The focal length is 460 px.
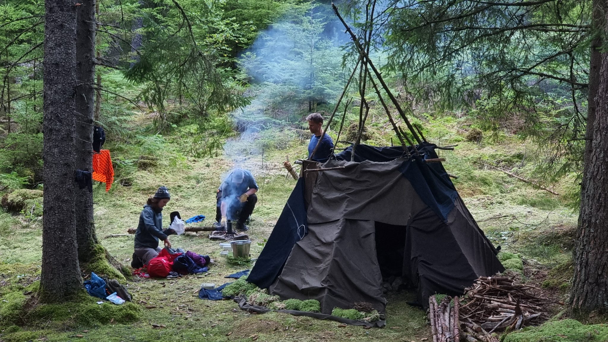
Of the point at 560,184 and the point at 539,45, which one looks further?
the point at 560,184

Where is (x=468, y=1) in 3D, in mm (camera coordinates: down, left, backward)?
(-2168, -2102, -5879)

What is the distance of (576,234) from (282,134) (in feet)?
35.6

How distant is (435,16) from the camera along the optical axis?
5.66m

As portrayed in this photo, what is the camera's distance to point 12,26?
10.4 metres

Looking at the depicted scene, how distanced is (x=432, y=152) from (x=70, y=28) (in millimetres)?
4278

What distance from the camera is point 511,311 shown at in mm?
4410

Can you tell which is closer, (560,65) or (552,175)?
(560,65)

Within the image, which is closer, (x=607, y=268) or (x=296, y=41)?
(x=607, y=268)

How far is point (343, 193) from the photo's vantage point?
219 inches

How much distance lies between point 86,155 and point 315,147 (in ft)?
9.42

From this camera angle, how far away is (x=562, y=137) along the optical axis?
6.44 m

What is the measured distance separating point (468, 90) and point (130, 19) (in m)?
8.92

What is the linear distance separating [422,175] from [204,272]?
3.55 m

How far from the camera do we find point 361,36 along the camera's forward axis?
567 cm

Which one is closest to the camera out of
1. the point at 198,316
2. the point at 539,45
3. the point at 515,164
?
the point at 198,316

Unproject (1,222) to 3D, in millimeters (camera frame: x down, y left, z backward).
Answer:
(1068, 6284, -9562)

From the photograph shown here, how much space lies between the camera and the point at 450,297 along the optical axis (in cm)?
491

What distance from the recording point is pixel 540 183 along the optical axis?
816 cm

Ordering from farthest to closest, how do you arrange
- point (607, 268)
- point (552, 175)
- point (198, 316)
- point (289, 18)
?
point (289, 18) > point (552, 175) > point (198, 316) > point (607, 268)

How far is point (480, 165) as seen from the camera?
489 inches

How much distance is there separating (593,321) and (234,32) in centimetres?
1506

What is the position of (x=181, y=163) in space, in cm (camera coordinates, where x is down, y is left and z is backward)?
(-22, 377, -1415)
